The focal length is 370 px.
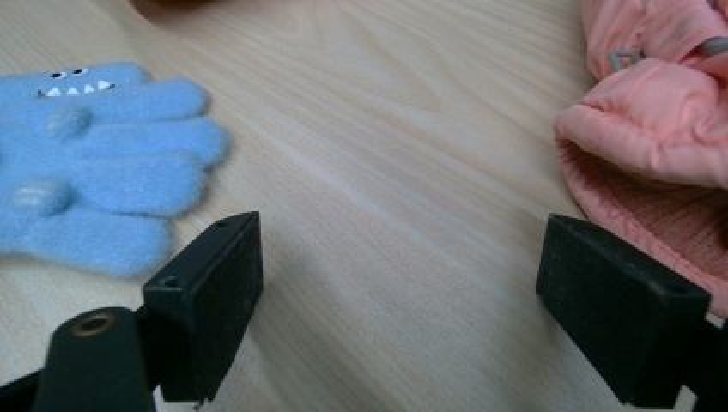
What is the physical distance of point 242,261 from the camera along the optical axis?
7.7cm

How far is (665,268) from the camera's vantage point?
64 millimetres

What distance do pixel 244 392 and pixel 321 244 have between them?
0.140 ft

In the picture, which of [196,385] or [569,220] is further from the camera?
[569,220]

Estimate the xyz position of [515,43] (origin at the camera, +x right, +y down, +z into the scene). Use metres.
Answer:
(0.063, -0.067, 0.155)

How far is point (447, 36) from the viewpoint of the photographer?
0.16 metres

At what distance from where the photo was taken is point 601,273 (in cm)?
6.9

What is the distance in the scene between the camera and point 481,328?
9.7cm

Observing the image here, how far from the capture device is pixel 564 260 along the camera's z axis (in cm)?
7.9

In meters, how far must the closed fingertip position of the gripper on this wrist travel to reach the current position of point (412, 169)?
0.02

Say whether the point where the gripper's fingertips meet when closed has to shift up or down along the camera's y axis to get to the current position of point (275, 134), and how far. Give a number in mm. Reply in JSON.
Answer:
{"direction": "up", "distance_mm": 31}

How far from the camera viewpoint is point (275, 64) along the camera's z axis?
14.9 cm

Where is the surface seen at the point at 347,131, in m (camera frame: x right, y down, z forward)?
(-0.006, -0.026, 0.131)

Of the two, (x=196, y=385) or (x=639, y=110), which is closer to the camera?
(x=196, y=385)

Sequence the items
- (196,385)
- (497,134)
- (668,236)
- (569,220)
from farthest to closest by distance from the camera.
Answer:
(497,134)
(668,236)
(569,220)
(196,385)

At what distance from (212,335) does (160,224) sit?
5.9 cm

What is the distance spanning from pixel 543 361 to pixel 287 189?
8.6cm

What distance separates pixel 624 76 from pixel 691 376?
0.07 meters

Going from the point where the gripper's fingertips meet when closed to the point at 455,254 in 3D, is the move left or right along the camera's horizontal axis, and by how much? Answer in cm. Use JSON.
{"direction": "right", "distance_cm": 1.8}

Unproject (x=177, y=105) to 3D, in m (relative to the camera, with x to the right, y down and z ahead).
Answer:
(-0.066, -0.035, 0.131)

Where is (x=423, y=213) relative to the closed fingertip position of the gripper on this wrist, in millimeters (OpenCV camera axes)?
(9, -4, 2)

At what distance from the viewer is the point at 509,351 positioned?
3.72 inches

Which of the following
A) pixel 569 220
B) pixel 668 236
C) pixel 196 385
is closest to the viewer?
pixel 196 385

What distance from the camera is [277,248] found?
0.11 meters

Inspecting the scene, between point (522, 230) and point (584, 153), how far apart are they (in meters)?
0.03

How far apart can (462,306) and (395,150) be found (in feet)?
0.18
